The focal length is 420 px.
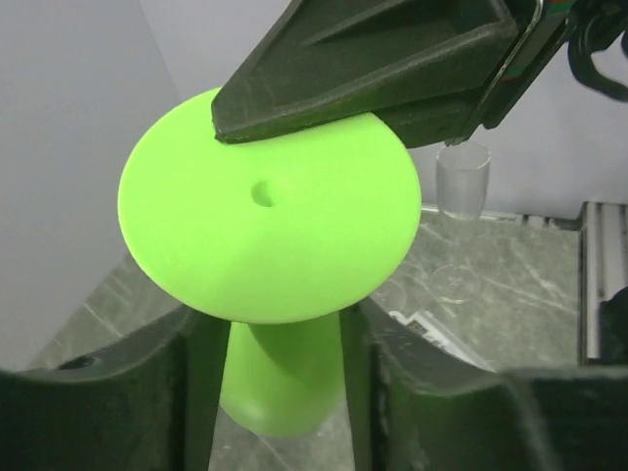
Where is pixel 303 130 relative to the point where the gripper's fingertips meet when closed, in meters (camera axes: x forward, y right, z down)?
(-0.035, 0.007, -0.047)

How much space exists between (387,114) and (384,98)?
0.01 metres

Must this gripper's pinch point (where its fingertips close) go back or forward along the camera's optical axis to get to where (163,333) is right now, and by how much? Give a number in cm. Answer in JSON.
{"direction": "back", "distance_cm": 5.5}

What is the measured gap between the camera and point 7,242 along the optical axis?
566mm

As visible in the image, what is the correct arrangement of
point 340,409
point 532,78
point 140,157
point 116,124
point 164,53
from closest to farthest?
point 140,157 < point 532,78 < point 340,409 < point 116,124 < point 164,53

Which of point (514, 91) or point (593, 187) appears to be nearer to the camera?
point (514, 91)

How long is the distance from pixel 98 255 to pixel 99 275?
35 millimetres

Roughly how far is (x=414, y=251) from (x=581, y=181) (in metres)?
0.26

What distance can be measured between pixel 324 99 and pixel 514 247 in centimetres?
57.8

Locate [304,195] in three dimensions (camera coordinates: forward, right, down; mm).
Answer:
(103, -2, -10)

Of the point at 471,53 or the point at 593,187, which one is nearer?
the point at 471,53

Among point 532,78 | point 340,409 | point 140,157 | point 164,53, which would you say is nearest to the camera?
point 140,157

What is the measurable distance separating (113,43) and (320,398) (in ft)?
2.27

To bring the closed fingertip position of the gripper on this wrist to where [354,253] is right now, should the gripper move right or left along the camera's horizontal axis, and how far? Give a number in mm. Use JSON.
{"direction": "right", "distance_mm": 19}

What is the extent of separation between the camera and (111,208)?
714mm

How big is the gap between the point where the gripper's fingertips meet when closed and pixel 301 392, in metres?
0.05

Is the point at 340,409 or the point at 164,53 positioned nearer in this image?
the point at 340,409

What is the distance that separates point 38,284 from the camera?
61.5 centimetres

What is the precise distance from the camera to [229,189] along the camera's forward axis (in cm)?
10.3

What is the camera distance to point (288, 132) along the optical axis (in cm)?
11.3

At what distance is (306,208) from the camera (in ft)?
0.33

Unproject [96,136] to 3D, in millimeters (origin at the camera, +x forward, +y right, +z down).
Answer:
(667, -349, -158)

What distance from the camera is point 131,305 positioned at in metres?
0.67

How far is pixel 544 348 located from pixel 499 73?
0.47m

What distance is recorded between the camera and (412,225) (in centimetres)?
10.0

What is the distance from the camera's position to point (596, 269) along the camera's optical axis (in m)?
0.56

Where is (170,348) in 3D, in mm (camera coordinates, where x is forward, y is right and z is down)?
(86, -29, 23)
